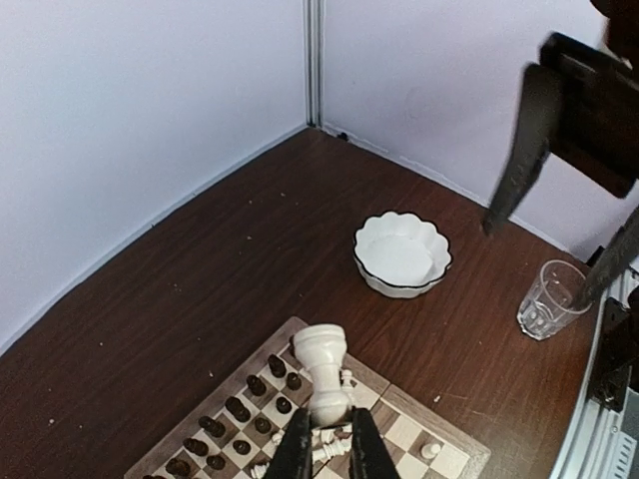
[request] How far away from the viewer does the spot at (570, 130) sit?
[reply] About 5.2 inches from the camera.
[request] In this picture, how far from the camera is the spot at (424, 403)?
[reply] The camera is 13.9 inches from the spot at (424, 403).
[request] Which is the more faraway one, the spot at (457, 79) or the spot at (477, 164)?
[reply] The spot at (477, 164), by depth.
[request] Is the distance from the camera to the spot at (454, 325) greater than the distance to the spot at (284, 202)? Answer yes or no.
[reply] no
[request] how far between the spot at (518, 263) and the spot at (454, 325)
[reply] Around 6.9 inches, point to point.
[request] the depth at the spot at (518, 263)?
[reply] 19.4 inches.
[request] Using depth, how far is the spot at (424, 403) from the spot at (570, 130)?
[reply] ~12.9 inches
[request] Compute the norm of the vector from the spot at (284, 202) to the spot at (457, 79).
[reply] Looks like 15.3 inches.
